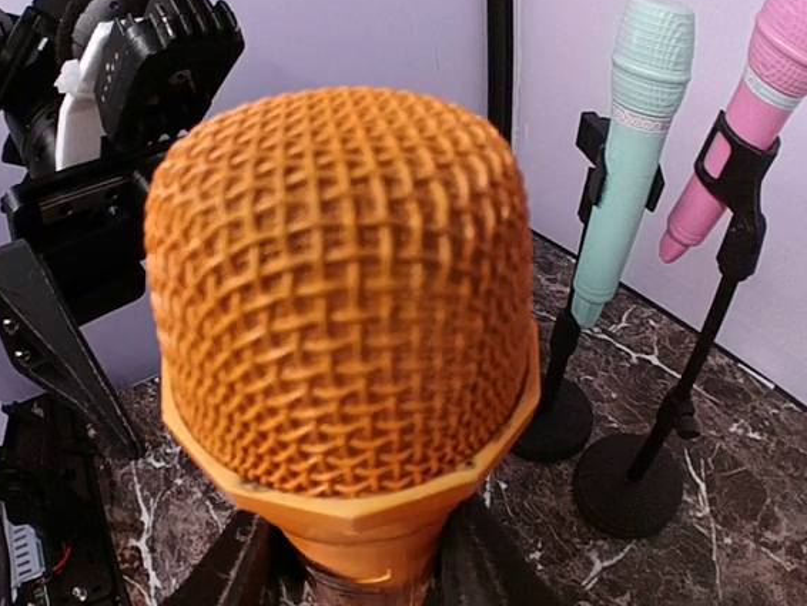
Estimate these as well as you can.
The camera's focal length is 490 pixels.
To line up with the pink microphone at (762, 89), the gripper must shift right.
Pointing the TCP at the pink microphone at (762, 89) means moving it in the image up.
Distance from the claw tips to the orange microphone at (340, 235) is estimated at 72 millimetres.
